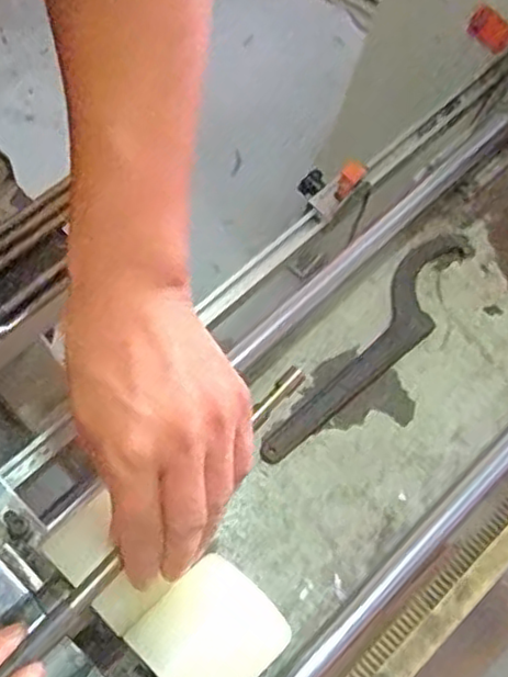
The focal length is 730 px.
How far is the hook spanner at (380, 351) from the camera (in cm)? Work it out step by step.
Edges: (452, 234), (272, 465)
Actual size ≈ 29.5 cm
Apparent size = √((452 - 272)² + (465 - 234)²) = 293 px
Distance = focal length × actual size / apparent size = 730 × 29.5 / 293 = 73.5 cm
